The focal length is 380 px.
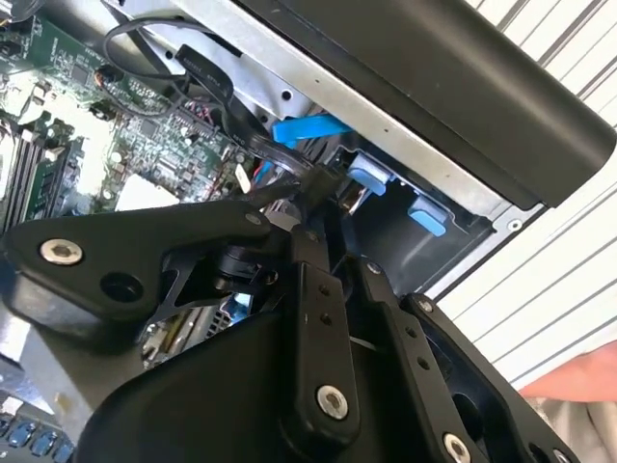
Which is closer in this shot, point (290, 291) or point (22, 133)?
point (290, 291)

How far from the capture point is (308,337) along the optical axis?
0.251 feet

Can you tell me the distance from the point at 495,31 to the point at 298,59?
0.205 ft

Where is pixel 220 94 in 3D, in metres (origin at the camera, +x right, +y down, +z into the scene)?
(-0.034, -0.054, 0.151)

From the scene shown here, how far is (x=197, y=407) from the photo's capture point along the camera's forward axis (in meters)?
0.06

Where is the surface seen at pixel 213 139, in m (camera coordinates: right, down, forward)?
(-0.073, -0.070, 0.298)

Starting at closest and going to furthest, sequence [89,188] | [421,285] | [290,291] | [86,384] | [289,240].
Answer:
[86,384] < [290,291] < [289,240] < [421,285] < [89,188]

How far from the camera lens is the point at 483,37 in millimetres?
117

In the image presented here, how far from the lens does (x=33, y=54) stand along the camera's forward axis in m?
0.28

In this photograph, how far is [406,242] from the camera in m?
0.21

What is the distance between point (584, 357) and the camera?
0.54m

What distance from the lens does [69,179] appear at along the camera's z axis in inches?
12.98

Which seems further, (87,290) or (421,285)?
(421,285)

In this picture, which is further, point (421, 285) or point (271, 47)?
point (421, 285)

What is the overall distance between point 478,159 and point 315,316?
0.09 meters

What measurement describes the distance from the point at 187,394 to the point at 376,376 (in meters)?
0.04

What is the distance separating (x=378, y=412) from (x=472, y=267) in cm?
10.1

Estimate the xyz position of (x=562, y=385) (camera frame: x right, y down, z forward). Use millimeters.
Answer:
(374, 227, 552)

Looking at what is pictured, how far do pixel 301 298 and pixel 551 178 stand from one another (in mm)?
103

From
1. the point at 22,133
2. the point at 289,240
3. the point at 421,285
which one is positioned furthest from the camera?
the point at 22,133

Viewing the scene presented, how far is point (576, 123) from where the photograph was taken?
0.13m

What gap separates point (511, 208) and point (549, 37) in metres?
0.18

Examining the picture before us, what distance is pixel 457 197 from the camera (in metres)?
0.14
